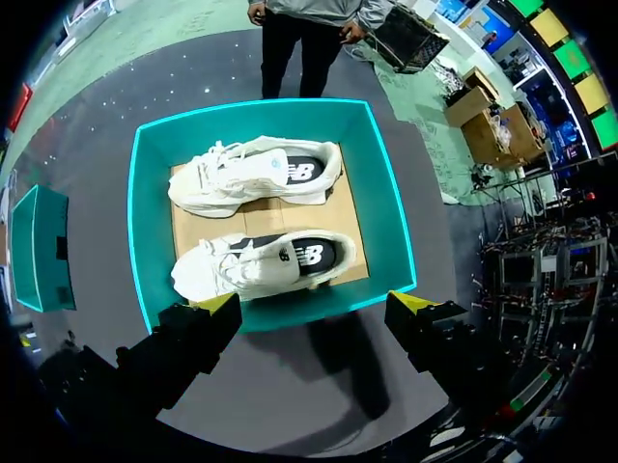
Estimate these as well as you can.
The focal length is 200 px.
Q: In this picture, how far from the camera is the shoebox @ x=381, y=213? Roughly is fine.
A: 31 cm
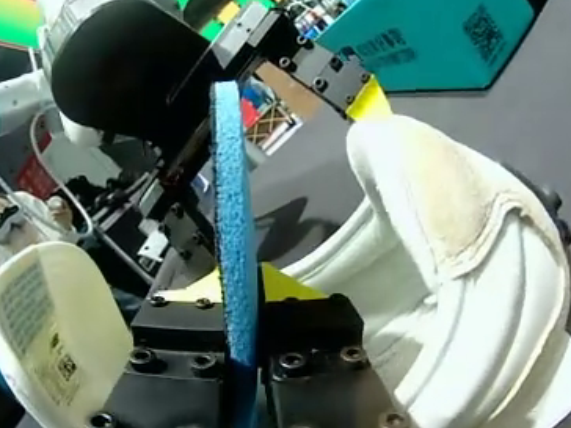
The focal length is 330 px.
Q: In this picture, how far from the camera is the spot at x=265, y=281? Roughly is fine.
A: 10 cm
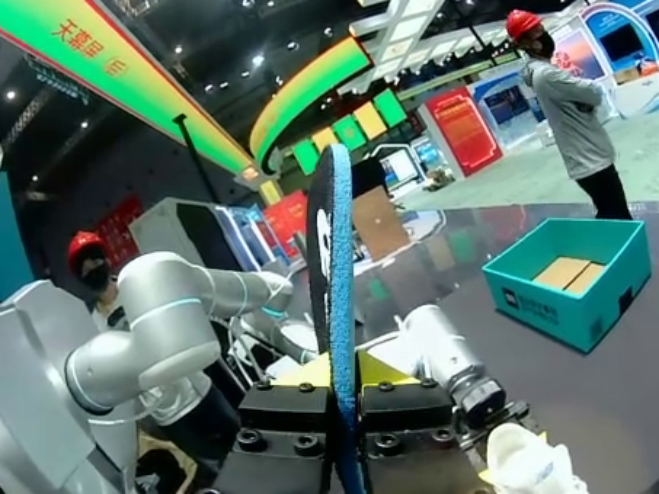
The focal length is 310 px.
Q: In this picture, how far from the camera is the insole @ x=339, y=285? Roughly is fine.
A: 10 cm
